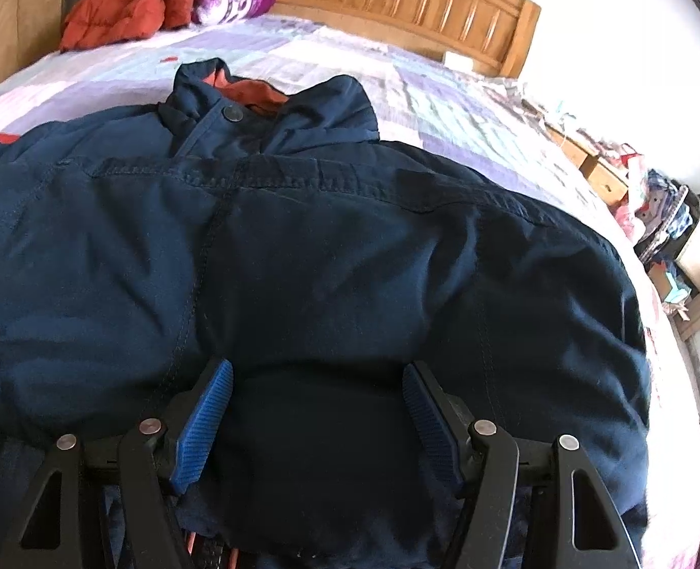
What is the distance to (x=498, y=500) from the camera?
1.90 inches

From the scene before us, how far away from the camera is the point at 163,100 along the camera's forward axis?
0.290 m

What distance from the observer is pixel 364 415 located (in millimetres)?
107

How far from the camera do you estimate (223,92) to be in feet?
0.826

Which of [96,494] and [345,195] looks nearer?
[96,494]

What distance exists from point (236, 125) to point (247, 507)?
24.7 cm

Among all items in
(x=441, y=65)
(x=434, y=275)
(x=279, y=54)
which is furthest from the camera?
(x=441, y=65)

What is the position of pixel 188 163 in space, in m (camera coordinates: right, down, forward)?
(-0.091, -0.069, 0.151)

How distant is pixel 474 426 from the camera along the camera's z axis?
74 millimetres

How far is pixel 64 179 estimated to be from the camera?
0.121 meters

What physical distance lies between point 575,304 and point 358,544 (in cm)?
14.9

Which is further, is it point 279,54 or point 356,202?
point 279,54

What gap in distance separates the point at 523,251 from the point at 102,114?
1.145 ft

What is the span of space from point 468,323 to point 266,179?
12.0cm

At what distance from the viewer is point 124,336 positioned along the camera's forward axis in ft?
0.326

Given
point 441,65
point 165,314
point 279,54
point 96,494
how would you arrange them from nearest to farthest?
point 96,494 → point 165,314 → point 279,54 → point 441,65

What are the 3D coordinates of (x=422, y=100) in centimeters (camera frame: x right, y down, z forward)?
(14.9, -35.5, 52.4)

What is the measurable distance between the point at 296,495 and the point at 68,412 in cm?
9.6

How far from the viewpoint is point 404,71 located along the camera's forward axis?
2.338 feet

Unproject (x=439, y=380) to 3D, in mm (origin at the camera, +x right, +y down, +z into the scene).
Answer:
(37, 39, 121)

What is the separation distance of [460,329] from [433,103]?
0.566 m

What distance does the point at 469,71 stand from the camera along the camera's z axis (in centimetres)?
114.9

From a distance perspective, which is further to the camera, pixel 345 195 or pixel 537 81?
pixel 537 81
